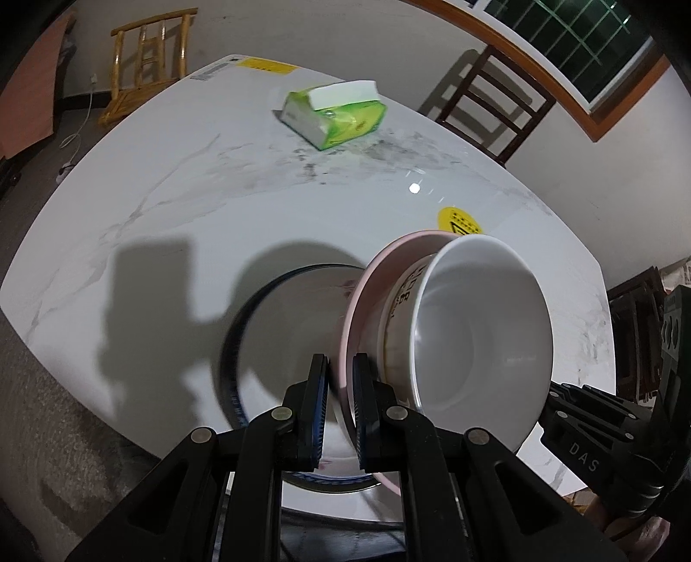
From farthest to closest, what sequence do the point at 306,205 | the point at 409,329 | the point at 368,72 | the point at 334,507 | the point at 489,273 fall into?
the point at 368,72, the point at 306,205, the point at 334,507, the point at 489,273, the point at 409,329

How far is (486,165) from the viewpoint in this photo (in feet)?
1.598

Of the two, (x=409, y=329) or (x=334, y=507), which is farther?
(x=334, y=507)

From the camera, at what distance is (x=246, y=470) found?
0.052m

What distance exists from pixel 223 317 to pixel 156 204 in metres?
0.161

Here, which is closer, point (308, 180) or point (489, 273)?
point (489, 273)

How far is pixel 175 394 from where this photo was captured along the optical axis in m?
0.182

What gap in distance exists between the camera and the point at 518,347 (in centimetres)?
14.3

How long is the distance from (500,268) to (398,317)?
8.1 cm

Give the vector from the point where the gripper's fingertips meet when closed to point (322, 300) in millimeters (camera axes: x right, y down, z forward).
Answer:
(-17, -29, 85)

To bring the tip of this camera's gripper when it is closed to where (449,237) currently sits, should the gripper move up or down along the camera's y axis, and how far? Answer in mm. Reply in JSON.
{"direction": "up", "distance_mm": 68}

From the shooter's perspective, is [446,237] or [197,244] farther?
[197,244]

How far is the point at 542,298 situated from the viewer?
13.0cm

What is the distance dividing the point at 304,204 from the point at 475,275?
21.1 cm

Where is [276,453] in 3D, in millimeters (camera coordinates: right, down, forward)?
(-19, 44, 62)

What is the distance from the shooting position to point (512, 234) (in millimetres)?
410

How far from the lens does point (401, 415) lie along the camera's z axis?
7.6cm

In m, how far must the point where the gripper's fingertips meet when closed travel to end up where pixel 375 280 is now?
0.044

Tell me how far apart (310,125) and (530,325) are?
342mm

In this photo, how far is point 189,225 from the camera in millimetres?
239

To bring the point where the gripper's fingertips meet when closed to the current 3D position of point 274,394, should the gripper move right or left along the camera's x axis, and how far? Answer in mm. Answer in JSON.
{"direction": "left", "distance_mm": 49}

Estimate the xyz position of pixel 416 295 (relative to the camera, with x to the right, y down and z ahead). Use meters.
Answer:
(0.027, 0.001, 0.098)

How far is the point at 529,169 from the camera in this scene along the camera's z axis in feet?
3.152

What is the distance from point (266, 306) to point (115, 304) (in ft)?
0.536

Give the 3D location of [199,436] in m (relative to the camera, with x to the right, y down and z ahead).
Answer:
(-0.043, 0.042, 0.062)

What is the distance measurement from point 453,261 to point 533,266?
1.302 feet

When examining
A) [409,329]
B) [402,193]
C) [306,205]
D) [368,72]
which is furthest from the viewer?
[368,72]
